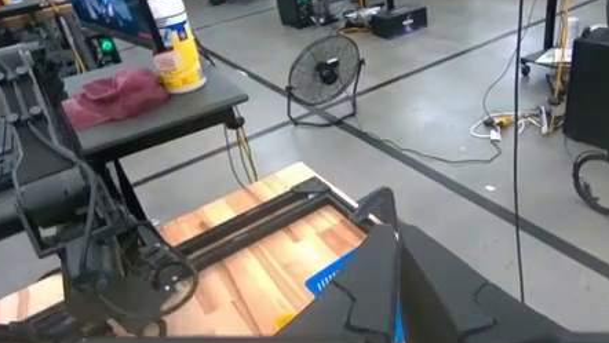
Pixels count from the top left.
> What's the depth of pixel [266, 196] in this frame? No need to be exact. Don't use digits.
ninety-five centimetres
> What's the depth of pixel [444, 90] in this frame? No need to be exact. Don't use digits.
three hundred twenty-five centimetres
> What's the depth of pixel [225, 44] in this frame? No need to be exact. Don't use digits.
five hundred twenty-nine centimetres
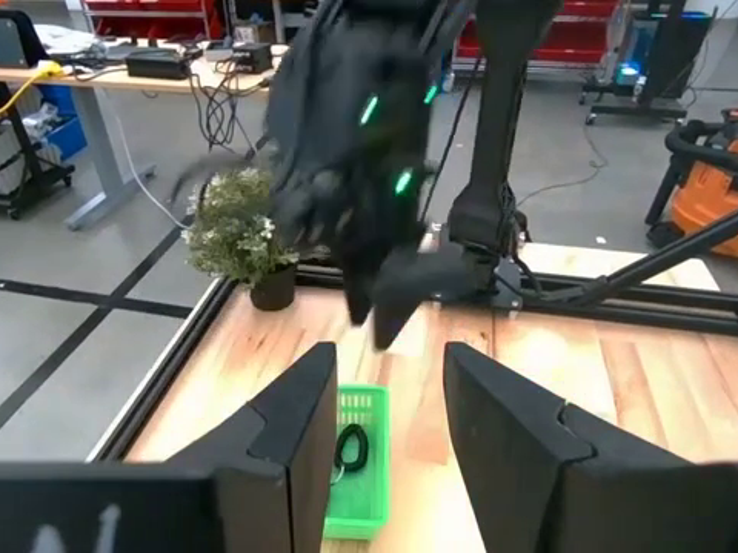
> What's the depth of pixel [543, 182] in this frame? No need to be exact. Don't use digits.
three hundred eight centimetres
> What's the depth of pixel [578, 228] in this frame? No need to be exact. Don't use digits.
two hundred sixty-five centimetres
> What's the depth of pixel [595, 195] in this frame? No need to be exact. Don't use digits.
two hundred ninety-three centimetres
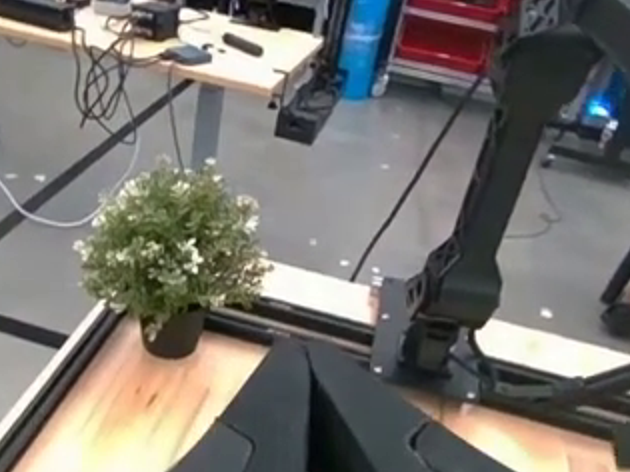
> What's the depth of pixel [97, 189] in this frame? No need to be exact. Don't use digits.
two hundred seventy-nine centimetres
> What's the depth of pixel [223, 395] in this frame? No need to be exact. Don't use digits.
seventy centimetres
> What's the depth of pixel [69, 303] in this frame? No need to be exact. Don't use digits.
two hundred eight centimetres
